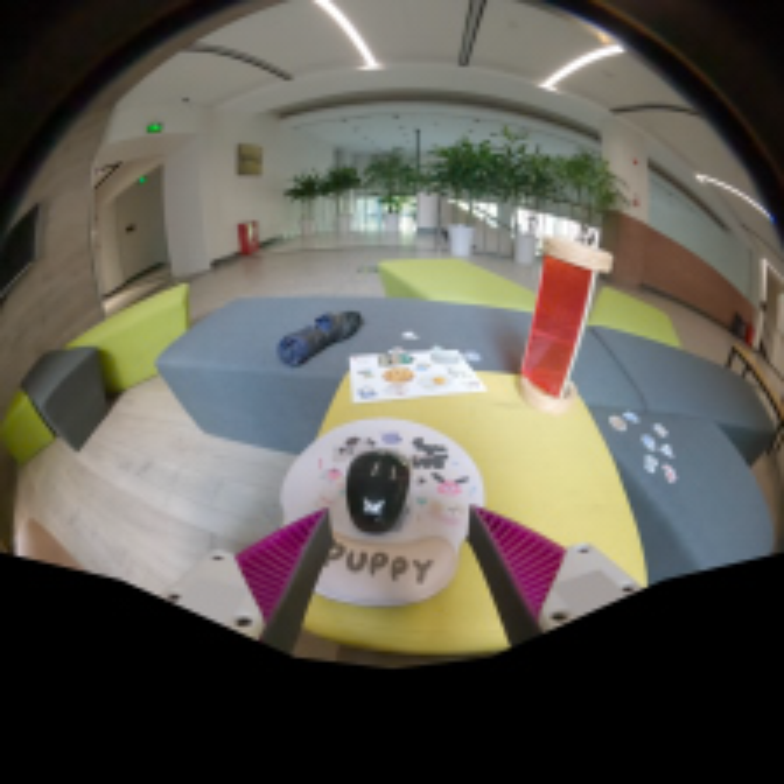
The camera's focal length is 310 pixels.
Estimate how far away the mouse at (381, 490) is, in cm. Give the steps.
Physical size ≈ 5.6 cm
Endpoints: (348, 490), (407, 490)
Apparent size = 407 − 348 = 59 px
Depth = focal length × physical size / apparent size = 310 × 5.6 / 59 = 29.4 cm
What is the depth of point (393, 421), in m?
0.408
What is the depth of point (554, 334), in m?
0.385
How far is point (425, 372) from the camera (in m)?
0.513
